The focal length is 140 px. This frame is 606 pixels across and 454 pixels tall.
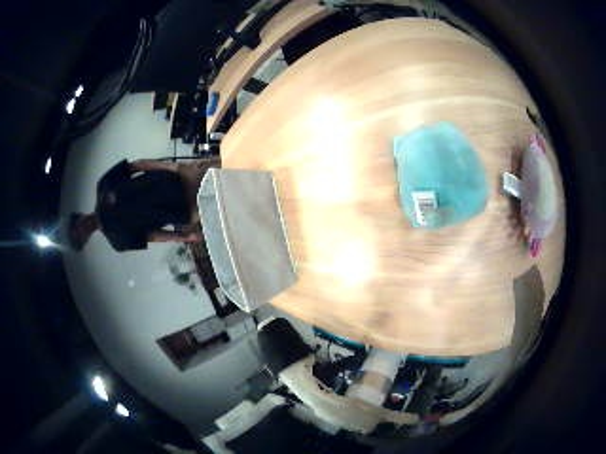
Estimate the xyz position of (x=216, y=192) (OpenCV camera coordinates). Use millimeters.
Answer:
(-170, -63, 258)

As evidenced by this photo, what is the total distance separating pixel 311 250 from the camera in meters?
0.333

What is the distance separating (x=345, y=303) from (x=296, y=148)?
1.228 feet

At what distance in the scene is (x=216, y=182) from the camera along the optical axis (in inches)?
10.16

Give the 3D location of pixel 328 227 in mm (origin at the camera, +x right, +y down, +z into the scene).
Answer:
(56, 10, 290)

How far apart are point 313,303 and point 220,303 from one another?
2507 millimetres

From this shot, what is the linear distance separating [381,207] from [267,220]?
0.811ft

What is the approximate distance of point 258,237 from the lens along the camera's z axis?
12.38 inches

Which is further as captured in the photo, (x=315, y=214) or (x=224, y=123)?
(x=224, y=123)

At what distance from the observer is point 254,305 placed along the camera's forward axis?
0.281 m

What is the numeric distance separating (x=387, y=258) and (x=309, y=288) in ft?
0.727

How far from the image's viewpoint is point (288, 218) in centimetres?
36.3

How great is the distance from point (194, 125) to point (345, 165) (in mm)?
2735

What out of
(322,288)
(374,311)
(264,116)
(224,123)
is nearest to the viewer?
(374,311)

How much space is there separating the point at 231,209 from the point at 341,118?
28.0cm

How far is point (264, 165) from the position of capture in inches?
15.36

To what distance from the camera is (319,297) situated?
1.135 ft

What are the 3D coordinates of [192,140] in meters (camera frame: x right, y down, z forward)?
(-1.985, -1.503, 1.950)

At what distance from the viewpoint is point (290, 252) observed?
380 mm

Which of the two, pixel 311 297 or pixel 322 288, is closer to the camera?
pixel 322 288

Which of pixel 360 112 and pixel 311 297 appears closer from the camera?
pixel 360 112

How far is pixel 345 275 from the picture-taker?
0.283m

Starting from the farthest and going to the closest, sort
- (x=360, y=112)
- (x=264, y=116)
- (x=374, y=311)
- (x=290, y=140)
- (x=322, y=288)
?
(x=264, y=116) > (x=322, y=288) > (x=290, y=140) > (x=374, y=311) > (x=360, y=112)
